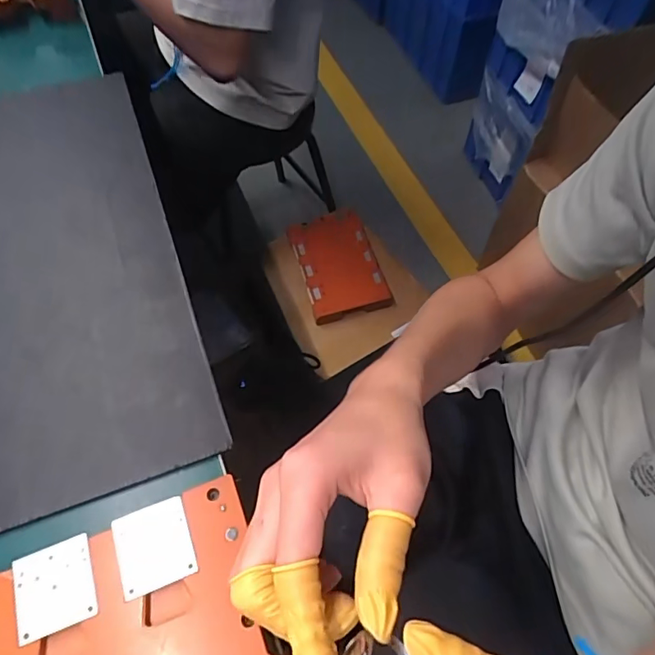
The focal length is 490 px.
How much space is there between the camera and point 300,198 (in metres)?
1.608

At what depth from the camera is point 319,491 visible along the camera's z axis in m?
0.208

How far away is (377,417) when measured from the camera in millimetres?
246

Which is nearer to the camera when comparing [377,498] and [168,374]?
[377,498]

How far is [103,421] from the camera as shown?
38.5 cm

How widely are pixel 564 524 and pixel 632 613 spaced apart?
0.272 ft

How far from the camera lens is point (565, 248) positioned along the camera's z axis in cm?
37.2

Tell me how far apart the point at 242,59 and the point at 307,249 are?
454 mm

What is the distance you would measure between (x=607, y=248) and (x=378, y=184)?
996 millimetres

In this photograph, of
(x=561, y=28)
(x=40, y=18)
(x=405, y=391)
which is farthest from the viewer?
(x=561, y=28)

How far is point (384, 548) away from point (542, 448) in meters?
0.321

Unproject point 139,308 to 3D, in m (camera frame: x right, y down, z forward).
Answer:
(-0.163, -0.017, 0.425)

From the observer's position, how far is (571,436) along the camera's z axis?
0.461 metres

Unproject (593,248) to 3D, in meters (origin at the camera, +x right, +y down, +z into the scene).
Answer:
(0.195, -0.058, 0.360)

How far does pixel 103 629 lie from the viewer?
285 millimetres

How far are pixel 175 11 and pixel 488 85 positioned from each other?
105.6 cm

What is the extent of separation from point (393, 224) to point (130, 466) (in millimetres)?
960

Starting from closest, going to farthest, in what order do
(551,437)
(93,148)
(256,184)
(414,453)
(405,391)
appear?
(414,453) < (405,391) < (551,437) < (93,148) < (256,184)

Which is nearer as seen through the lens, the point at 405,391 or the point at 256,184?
the point at 405,391

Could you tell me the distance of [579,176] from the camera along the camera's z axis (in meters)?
0.381

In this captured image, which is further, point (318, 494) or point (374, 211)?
point (374, 211)

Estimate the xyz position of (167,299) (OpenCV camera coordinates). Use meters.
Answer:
(-0.140, -0.025, 0.428)

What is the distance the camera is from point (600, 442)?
43.4 centimetres
